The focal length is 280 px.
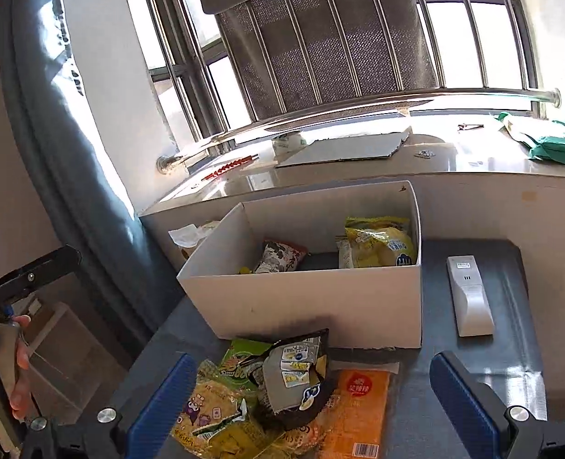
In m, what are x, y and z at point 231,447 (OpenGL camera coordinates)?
(-0.049, -0.181, -0.186)

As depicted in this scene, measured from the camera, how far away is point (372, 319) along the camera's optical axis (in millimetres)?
264

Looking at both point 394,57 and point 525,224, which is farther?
point 394,57

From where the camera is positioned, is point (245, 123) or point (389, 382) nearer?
point (389, 382)

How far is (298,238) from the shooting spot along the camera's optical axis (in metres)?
0.49

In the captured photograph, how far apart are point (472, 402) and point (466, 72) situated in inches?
33.64

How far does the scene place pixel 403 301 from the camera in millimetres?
238

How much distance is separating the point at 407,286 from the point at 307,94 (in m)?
0.78

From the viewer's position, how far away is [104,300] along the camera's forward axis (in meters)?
0.72

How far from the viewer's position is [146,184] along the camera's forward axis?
0.82m

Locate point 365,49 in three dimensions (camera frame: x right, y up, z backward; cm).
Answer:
(22.0, 53.6, -67.9)

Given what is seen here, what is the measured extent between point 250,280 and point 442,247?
1.031ft

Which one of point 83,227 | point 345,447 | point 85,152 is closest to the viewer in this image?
point 345,447

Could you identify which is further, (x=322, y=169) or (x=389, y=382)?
(x=322, y=169)

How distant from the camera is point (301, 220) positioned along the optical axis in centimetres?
46.7

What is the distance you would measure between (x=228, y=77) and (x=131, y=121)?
402mm

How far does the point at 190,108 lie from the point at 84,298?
0.79m

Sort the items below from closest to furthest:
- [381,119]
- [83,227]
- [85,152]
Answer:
[85,152], [83,227], [381,119]

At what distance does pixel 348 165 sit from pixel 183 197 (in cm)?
44.1

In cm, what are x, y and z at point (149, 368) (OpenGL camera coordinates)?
(-21.7, -20.9, -37.3)

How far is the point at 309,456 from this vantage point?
0.20m

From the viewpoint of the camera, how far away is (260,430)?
0.637ft

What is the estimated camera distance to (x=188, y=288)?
33.7cm
